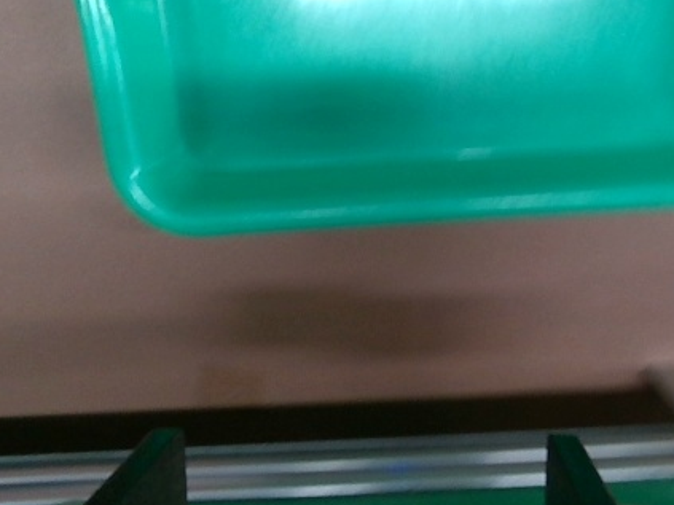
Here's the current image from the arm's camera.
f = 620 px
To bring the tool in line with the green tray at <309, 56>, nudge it left.
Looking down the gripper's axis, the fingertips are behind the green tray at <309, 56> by 3 inches.
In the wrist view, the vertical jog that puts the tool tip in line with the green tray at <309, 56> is 5 inches up.
